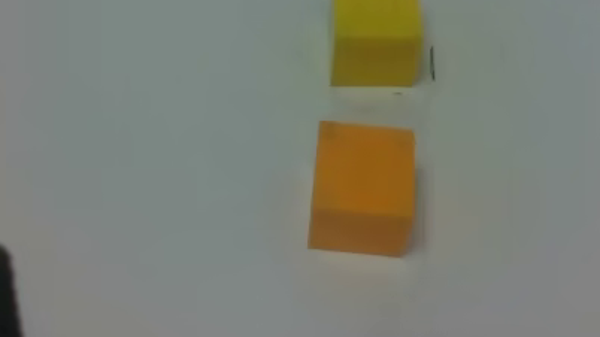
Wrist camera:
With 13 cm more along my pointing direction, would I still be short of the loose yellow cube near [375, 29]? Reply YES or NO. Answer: YES
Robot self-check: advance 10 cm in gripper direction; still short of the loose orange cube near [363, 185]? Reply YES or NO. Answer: YES
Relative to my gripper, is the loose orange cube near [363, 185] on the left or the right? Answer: right
